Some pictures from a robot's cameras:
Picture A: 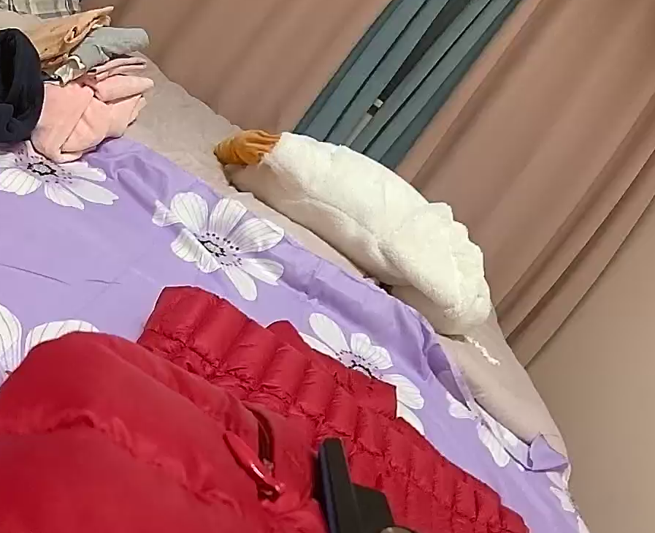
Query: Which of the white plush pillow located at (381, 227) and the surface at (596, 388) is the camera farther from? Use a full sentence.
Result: Comparing how far the white plush pillow located at (381, 227) and the surface at (596, 388) are from the camera, the farther is the surface at (596, 388).
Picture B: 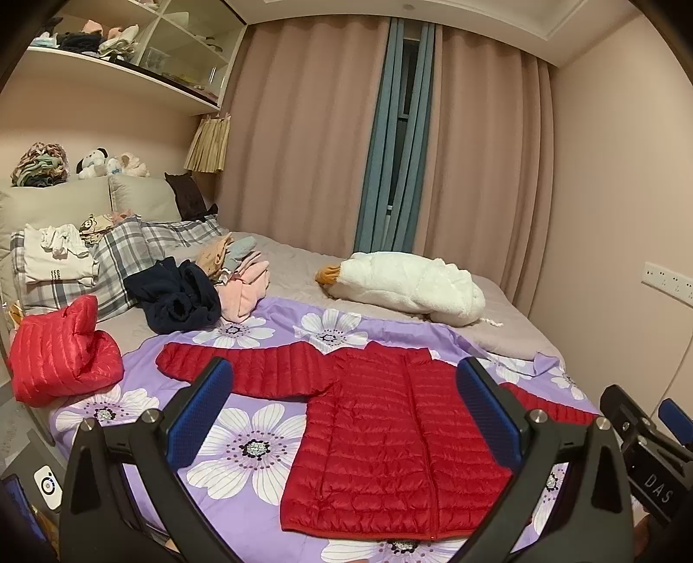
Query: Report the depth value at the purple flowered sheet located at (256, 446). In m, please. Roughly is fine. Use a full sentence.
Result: The distance between the camera and the purple flowered sheet located at (256, 446) comes out to 0.4 meters.
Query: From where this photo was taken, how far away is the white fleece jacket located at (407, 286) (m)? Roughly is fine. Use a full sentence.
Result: Seen from the camera, the white fleece jacket located at (407, 286) lies at a depth of 0.9 meters.
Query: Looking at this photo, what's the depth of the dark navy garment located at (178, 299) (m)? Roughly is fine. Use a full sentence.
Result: The distance between the lens and the dark navy garment located at (178, 299) is 0.7 meters.
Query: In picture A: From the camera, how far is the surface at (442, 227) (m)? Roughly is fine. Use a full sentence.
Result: Relative to the camera, the surface at (442, 227) sits at a depth of 0.9 meters.
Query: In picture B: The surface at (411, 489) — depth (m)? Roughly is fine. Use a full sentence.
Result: The surface at (411, 489) lies at roughly 0.3 meters from the camera.
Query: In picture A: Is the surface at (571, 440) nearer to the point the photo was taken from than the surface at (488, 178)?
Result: yes
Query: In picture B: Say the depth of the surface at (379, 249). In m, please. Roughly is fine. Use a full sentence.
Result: The surface at (379, 249) appears at a camera distance of 1.6 meters.
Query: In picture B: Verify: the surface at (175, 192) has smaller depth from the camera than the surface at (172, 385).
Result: no
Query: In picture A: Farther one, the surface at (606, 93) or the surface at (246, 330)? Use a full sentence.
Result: As for the surface at (606, 93) and the surface at (246, 330), the farther away is the surface at (606, 93).
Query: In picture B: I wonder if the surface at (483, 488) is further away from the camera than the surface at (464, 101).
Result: no
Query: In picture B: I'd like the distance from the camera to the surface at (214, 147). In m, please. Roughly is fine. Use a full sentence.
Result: Seen from the camera, the surface at (214, 147) lies at a depth of 1.4 meters.
